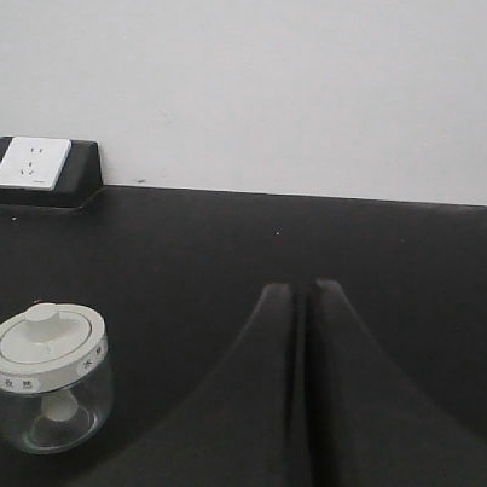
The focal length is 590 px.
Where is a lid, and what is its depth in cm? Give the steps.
Location: (47, 347)
Edge pixels: (37, 303), (52, 389)
Size in the image = √((52 - 37)² + (389 - 303)²) = 87 px
Real size ≈ 6.2 cm
Distance from the camera = focal length · real size / size in the image = 590 · 6.2 / 87 = 42.0 cm
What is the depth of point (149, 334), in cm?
56.2
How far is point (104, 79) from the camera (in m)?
0.836
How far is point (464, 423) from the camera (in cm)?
46.7
